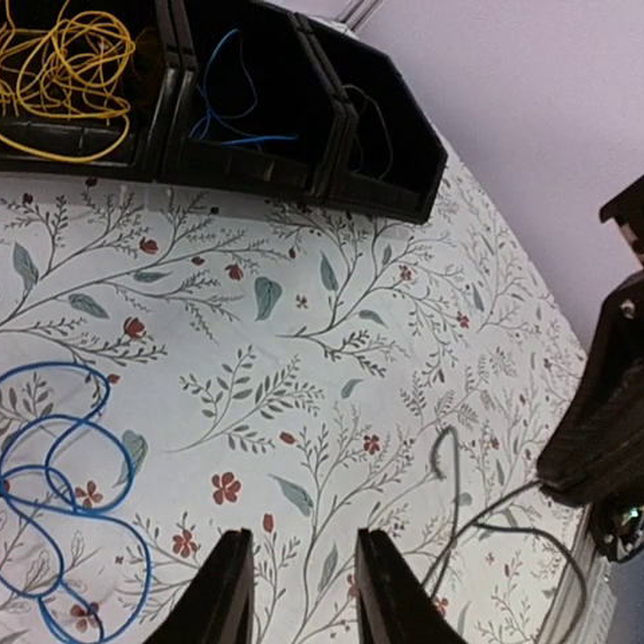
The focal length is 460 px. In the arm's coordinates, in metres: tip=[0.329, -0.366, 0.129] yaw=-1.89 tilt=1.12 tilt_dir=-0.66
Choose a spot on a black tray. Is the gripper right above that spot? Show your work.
Black tray: at (167, 94)
Spot straight below the gripper: (150, 553)
Offset right in the image ≈ -0.054 m (as if seen from straight overhead; perspective puts the point's pixel right of the landing spot)
Offset up in the image ≈ 0.211 m
Image right, in the arm's axes = (cos(yaw), sin(yaw)) = (cos(-1.89), sin(-1.89)) = (-0.314, -0.949)
Image up, in the arm's axes = (-sin(yaw), cos(yaw)) = (0.949, -0.314)
Move = offset right · image right + offset up · image up = -0.054 · (-0.314, -0.949) + 0.211 · (0.949, -0.314) = (0.217, -0.015) m
Target = tip + move = (0.329, -0.366) + (0.217, -0.015) = (0.546, -0.381) m
Length of the move = √(0.217² + (-0.015)²) = 0.218 m
Lined up (within 0.02 m)? 0.218 ≥ 0.02, so no
